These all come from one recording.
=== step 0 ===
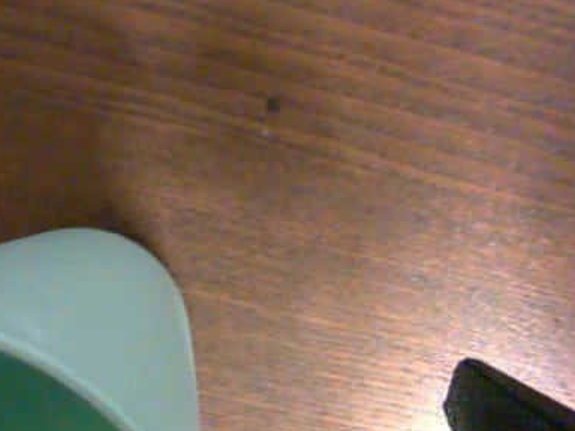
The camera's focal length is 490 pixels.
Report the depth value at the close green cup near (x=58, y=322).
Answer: about 6.5 centimetres
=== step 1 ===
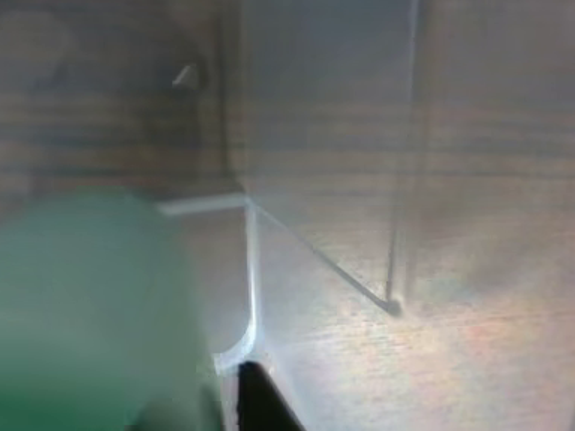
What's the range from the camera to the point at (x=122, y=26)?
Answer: about 15.3 centimetres
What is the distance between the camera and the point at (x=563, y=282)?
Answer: about 25.5 centimetres
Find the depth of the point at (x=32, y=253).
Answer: about 16.8 centimetres
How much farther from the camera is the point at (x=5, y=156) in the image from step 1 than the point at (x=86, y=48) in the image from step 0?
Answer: 3.0 centimetres
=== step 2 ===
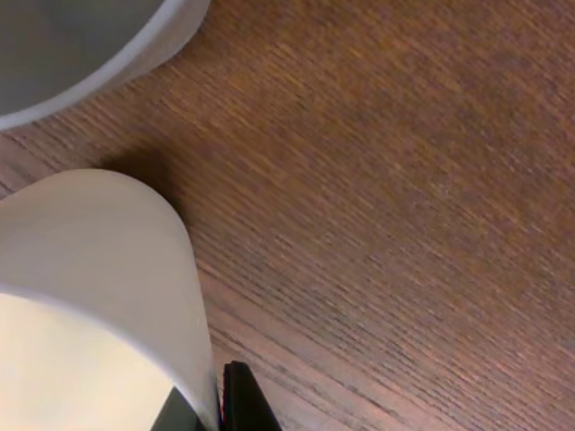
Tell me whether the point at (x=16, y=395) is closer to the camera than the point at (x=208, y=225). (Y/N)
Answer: Y
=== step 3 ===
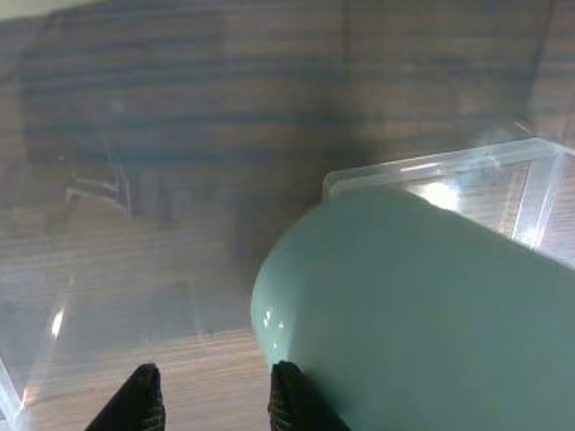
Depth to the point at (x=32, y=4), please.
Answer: about 9.8 centimetres
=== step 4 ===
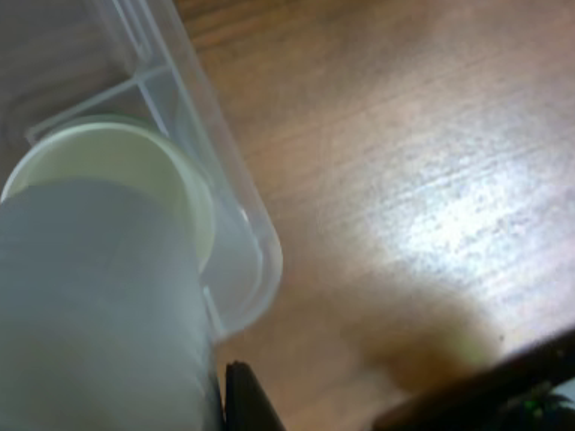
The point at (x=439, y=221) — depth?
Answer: about 35.2 centimetres
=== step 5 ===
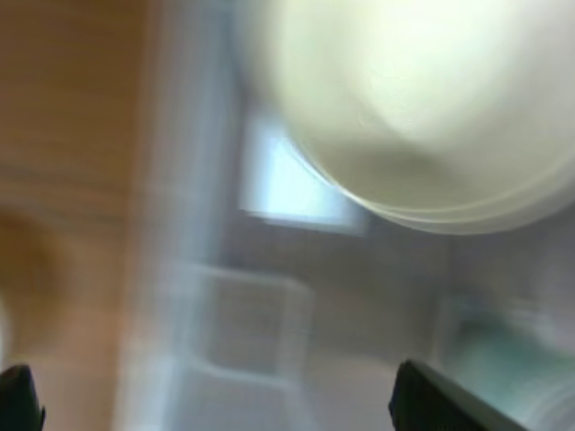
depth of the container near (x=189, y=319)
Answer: about 34.5 centimetres
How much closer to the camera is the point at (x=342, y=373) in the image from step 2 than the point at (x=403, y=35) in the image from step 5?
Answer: 16.5 centimetres
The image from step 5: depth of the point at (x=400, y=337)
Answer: about 36.0 centimetres
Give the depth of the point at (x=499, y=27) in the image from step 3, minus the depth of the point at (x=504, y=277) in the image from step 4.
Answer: -24.7 centimetres
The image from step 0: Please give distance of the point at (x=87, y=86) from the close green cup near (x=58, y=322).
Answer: about 8.3 centimetres
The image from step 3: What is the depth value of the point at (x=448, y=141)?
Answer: about 14.8 centimetres
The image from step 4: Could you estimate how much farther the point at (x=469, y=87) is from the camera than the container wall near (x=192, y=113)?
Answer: about 4.8 centimetres
